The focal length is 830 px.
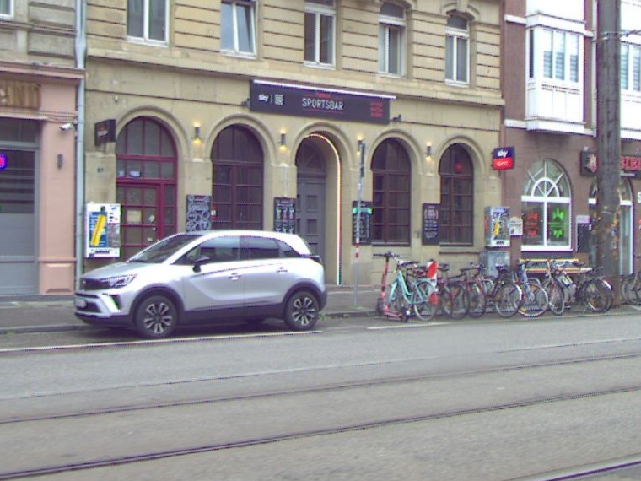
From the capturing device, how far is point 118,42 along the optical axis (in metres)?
16.4

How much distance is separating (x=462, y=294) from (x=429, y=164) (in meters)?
6.28

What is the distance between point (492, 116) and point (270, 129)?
714cm

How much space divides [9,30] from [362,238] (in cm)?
931

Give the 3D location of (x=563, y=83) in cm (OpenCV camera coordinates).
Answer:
(668, -420, 2375)

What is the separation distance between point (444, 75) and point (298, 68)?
4.55 metres

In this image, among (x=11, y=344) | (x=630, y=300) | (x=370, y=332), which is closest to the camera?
(x=11, y=344)

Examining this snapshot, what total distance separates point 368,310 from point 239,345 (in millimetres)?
4919

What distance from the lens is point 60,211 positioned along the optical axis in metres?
15.9

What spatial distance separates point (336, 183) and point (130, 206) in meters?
5.35

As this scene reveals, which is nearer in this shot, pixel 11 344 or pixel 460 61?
pixel 11 344

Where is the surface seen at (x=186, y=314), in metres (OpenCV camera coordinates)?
(-2.11, 1.11, 12.88)

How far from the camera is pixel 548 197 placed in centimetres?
2434

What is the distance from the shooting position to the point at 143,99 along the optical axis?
16962 millimetres

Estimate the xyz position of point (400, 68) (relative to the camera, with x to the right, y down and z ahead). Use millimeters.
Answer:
(1930, -4100, 20859)

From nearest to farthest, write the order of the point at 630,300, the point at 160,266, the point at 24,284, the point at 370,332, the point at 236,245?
the point at 370,332
the point at 160,266
the point at 236,245
the point at 24,284
the point at 630,300

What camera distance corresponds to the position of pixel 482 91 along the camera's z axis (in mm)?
22596

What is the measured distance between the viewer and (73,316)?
1219cm

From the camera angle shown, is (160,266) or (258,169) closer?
(160,266)

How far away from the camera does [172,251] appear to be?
1222cm

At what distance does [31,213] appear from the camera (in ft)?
51.7

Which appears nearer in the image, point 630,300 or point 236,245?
point 236,245

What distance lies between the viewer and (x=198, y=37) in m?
17.6
